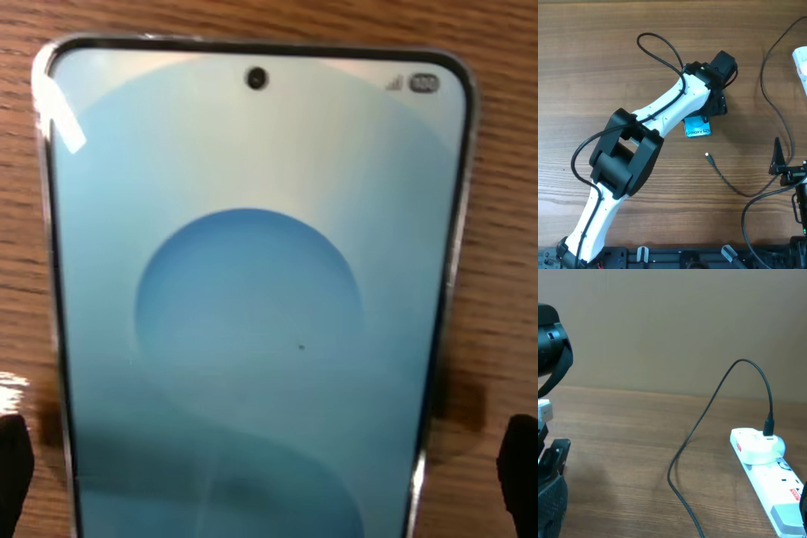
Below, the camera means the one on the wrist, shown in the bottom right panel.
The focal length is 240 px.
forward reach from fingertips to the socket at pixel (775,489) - 17.1 cm
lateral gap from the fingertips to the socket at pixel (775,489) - Right 11.9 cm
